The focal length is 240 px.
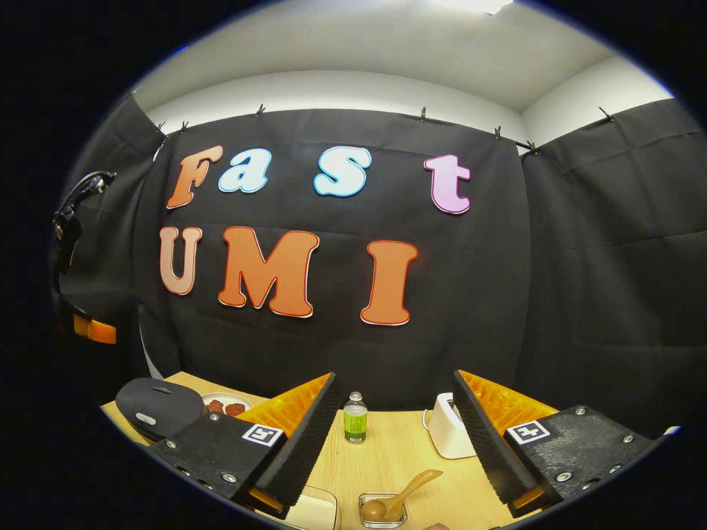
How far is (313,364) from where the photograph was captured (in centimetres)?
74.6

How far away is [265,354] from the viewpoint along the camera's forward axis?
0.752m

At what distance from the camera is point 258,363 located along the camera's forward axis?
2.456 feet

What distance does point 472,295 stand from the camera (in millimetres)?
755

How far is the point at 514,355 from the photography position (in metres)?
0.707

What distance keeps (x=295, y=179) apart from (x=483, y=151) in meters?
0.866

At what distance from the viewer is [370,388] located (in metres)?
0.723

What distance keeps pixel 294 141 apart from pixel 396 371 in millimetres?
1063

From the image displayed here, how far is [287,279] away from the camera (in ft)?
2.513

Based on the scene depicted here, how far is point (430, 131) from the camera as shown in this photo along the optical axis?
85.8 centimetres

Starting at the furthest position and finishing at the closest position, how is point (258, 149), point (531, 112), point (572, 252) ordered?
point (531, 112) → point (258, 149) → point (572, 252)

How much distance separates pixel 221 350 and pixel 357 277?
631 millimetres

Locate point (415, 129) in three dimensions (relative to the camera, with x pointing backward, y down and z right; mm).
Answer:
(-846, -681, 241)

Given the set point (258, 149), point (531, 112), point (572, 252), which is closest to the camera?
point (572, 252)

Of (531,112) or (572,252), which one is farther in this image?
(531,112)

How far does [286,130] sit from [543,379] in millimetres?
1518

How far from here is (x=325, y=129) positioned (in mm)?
821

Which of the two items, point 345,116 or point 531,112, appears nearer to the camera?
point 345,116

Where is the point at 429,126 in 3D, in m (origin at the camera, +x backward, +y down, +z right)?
(-0.857, -0.719, 0.312)

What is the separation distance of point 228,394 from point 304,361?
352 millimetres

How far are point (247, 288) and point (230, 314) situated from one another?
0.137 meters

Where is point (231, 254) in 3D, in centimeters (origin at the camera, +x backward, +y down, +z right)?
(-77.8, -4.5, -44.9)
